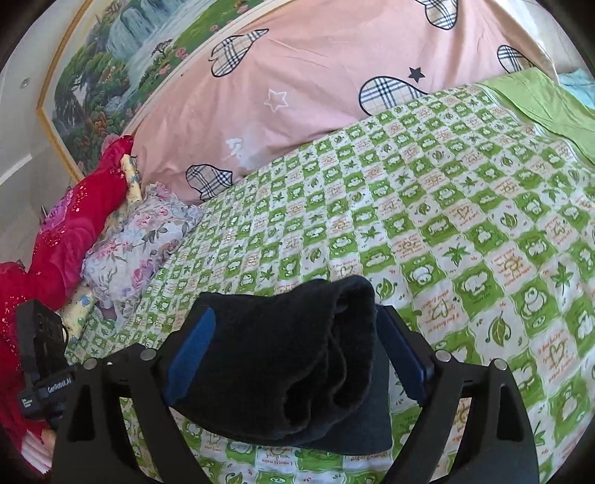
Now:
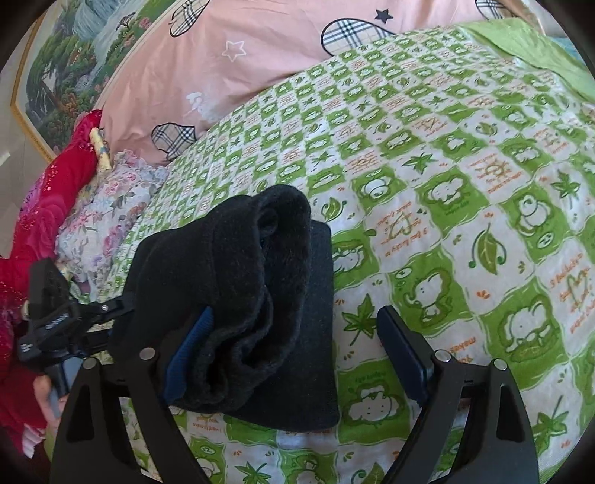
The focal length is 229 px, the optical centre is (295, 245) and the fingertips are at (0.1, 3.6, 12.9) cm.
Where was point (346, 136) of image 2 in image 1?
[390, 212]
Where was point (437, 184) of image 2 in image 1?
[469, 277]
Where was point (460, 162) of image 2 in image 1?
[486, 256]
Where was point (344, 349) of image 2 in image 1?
[396, 398]
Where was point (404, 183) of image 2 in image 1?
[444, 273]
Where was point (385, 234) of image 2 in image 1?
[428, 315]
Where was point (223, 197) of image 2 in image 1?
[273, 256]
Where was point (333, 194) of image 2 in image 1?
[385, 276]
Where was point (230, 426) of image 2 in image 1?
[301, 460]
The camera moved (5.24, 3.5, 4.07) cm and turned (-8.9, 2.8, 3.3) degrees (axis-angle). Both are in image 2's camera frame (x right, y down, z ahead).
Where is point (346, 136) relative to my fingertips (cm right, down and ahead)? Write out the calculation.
Match in image 1: (390, 212)
Lens distortion: too large to triangulate
Depth ~ 25.8 cm
Right of the camera ~ 6.4 cm
Down from the camera ~ -13.6 cm
From the fingertips = (right, down, depth) - fingertips = (6.4, -13.6, 25.8) - (0.1, 3.6, 12.9) = (6.3, -17.2, 12.9) cm
Would the fingertips close on that exact spot? no
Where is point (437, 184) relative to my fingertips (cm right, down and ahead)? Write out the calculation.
Match in image 1: (469, 277)
Lens distortion: too large to triangulate
Depth ~ 13.1 cm
Right of the camera ~ 9.8 cm
Down from the camera ~ -4.2 cm
From the fingertips = (right, down, depth) - fingertips = (9.8, -4.2, 13.1) - (0.1, 3.6, 12.9) = (9.7, -7.8, 0.2) cm
Would the fingertips close on that exact spot? no
